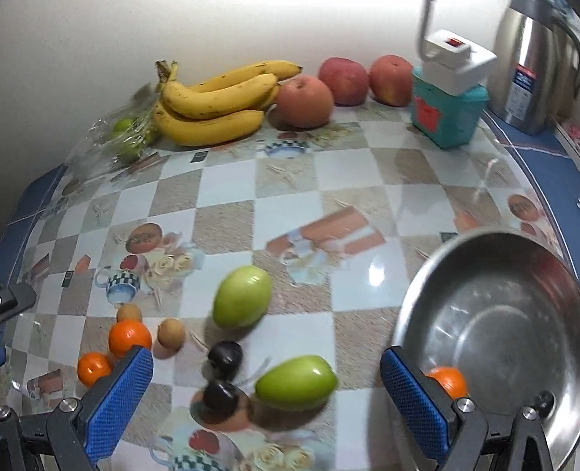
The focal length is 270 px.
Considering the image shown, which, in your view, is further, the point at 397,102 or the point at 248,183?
the point at 397,102

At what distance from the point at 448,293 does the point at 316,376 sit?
0.129 metres

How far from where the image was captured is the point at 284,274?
0.228m

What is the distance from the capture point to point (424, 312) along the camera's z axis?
0.177m

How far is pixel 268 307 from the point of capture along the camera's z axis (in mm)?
214

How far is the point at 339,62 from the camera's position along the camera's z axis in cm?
32.6

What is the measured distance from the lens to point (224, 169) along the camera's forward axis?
12.22 inches

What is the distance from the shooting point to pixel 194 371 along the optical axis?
0.190m

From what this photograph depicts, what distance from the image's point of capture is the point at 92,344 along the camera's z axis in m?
0.212

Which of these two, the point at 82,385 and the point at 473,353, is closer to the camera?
the point at 473,353

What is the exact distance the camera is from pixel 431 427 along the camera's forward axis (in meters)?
0.059

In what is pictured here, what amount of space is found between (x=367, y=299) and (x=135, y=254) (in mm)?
246

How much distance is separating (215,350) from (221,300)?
0.038 m

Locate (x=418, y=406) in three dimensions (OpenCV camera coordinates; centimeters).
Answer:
(4.5, 5.5, 6.9)

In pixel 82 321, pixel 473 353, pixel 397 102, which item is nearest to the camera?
pixel 473 353

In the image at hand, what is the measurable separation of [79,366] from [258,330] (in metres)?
0.176

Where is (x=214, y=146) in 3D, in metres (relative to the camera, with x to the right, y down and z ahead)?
(-0.101, -0.124, 0.348)

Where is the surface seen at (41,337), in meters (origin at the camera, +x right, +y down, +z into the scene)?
(-0.328, 0.124, 0.223)

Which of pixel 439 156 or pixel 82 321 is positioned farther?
pixel 439 156

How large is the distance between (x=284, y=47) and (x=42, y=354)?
0.562 m

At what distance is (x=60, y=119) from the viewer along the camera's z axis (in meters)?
0.397

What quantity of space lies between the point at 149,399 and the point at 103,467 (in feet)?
0.337

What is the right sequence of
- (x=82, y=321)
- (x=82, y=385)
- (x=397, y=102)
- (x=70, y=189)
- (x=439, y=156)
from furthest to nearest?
(x=70, y=189) > (x=397, y=102) > (x=439, y=156) > (x=82, y=321) > (x=82, y=385)
